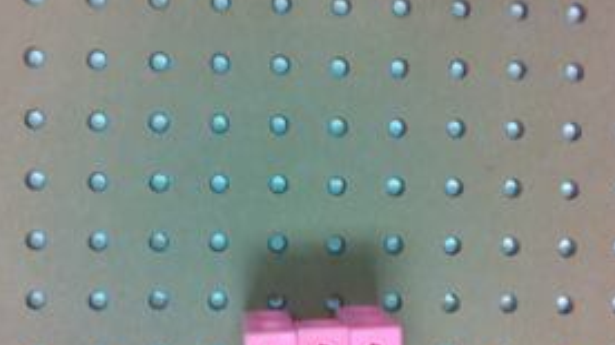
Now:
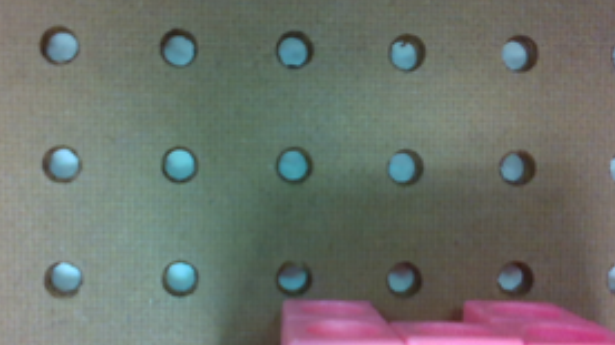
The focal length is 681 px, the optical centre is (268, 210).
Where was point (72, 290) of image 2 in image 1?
[162, 305]
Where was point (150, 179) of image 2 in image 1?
[203, 249]
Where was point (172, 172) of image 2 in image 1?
[214, 245]
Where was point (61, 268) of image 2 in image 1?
[156, 294]
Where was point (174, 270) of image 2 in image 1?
[214, 296]
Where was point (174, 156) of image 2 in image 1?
[215, 237]
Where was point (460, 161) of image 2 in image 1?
[364, 241]
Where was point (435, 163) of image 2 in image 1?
[351, 242]
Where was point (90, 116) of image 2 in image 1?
[173, 218]
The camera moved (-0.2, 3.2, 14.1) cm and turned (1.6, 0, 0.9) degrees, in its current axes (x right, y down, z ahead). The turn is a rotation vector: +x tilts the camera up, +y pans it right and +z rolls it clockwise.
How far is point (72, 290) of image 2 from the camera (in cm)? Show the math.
In image 1: (162, 305)
Lens distortion: small
With the camera's turn undone = (162, 305) rotated by (-1.6, 0, -0.9) degrees = (163, 326)
Disparity in x = 163 - 72 = 91 px
Pixels from centre = 163 - 268 = -105 px
Depth = (focal length * move right - pixels from centre * move ahead) / disparity = (681 * (-0.2) - (-105) * 14.1) / 91 = (-136.2 - (-1480.5)) / 91 = 1344.3 / 91 = 14.8 cm
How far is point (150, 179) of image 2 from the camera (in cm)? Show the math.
In image 1: (203, 249)
Lens distortion: small
With the camera's turn undone = (203, 249) rotated by (-1.6, 0, -0.9) degrees = (204, 269)
Disparity in y = 269 - 179 = 90 px
Pixels from centre = 269 - 210 = 59 px
Depth = (focal length * move down - pixels from centre * move ahead) / disparity = (681 * 3.2 - 59 * 14.1) / 90 = (2179.2 - 831.9) / 90 = 1347.3 / 90 = 15.0 cm
